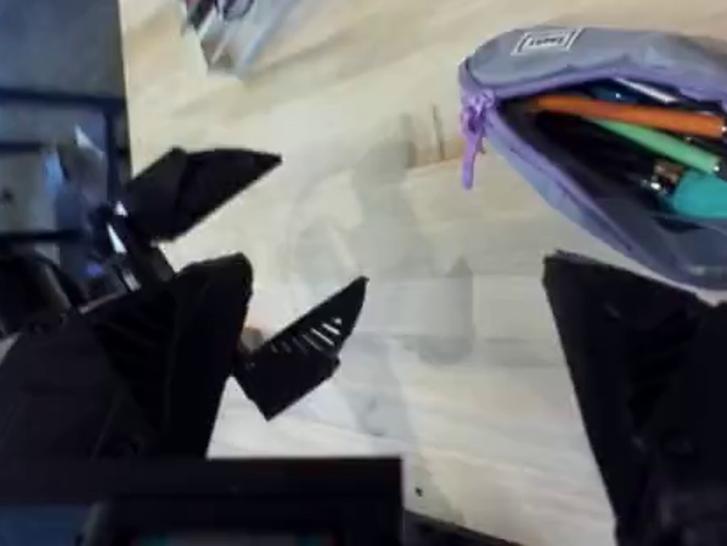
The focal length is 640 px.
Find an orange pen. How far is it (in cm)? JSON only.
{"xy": [634, 115], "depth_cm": 34.2}
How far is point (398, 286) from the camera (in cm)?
55.1
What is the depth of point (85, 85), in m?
3.544
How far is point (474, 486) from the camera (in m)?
0.504
